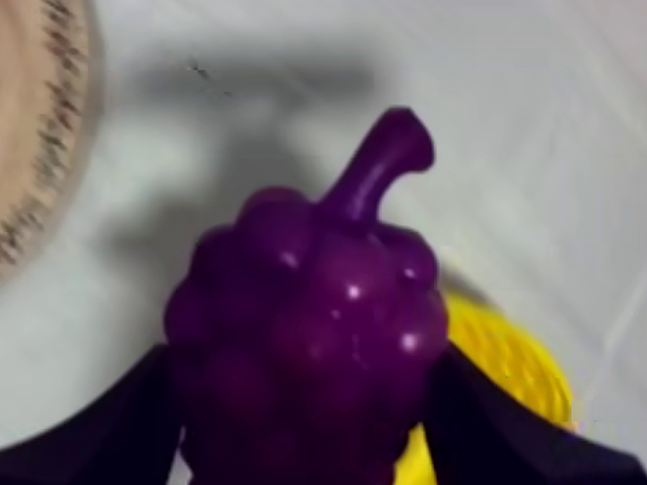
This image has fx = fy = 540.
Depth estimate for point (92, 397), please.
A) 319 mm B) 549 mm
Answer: A)
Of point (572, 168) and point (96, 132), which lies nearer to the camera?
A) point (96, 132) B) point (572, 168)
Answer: A)
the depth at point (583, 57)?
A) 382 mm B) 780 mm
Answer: A)
